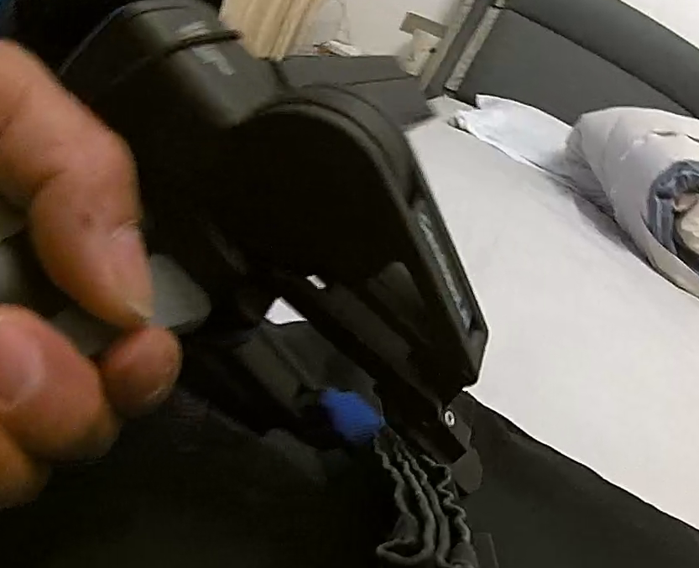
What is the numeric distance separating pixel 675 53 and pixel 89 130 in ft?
6.942

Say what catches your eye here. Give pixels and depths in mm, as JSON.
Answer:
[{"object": "white bed", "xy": [644, 378], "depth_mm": 458}]

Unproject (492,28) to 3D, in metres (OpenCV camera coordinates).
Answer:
(0.484, -1.008, 1.756)

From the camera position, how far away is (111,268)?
0.093 m

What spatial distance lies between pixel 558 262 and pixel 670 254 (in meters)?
0.439

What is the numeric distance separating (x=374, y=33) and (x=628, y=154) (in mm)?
1382

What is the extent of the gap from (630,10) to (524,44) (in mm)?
454

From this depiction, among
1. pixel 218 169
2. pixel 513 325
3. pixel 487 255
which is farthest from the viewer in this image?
pixel 487 255

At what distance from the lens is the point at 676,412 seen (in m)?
0.425

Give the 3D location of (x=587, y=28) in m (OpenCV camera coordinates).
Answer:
(0.824, -1.030, 1.645)

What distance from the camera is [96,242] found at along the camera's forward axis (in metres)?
0.091

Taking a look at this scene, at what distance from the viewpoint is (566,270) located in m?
0.648

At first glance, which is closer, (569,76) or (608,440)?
(608,440)

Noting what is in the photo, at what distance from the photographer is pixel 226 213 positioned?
12.5 cm

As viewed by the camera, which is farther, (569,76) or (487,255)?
(569,76)

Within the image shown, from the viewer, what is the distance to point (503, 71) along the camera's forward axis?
177.1 cm

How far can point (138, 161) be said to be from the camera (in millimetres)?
113

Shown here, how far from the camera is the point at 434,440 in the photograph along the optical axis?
7.59 inches
